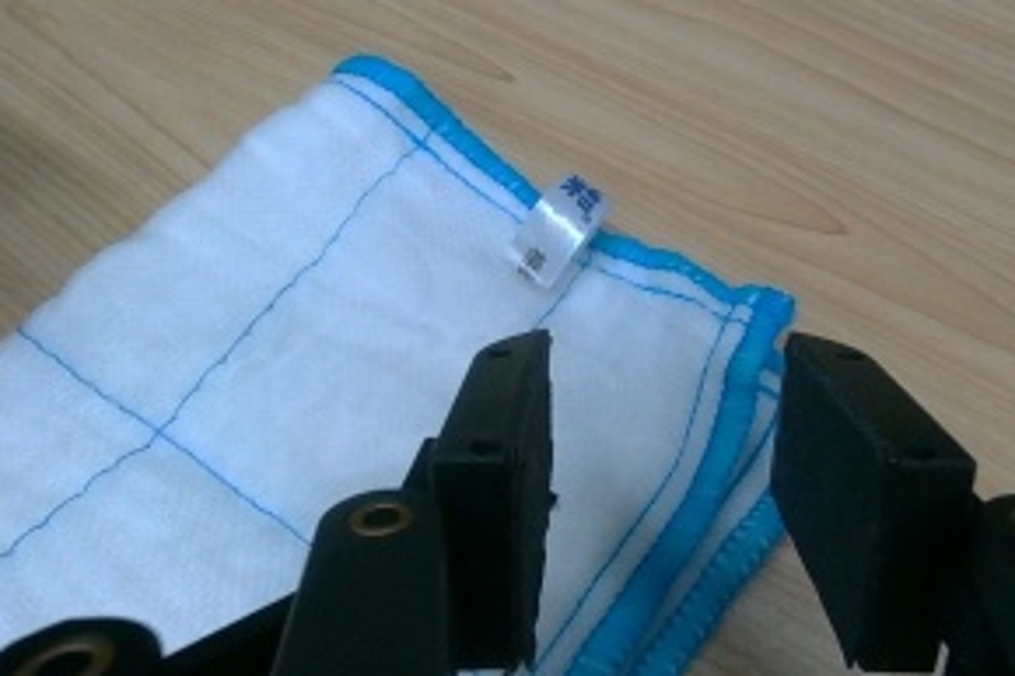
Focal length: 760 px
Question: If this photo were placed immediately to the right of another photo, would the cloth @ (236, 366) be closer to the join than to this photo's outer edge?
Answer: Yes.

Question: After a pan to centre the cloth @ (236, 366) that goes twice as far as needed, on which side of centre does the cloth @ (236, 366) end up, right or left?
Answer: Right.

